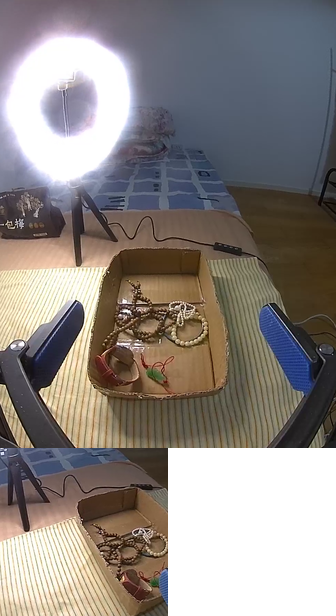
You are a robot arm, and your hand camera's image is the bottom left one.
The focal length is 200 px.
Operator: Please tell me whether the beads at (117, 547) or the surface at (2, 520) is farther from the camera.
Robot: I think the surface at (2, 520).
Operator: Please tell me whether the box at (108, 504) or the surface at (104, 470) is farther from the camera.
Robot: I think the surface at (104, 470).
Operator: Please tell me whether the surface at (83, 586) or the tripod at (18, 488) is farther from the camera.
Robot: I think the tripod at (18, 488).
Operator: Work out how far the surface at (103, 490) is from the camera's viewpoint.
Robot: About 58.3cm from the camera.
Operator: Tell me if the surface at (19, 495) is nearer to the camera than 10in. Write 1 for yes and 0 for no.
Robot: 0
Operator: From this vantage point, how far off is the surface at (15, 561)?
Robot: I'd say 39.0cm.
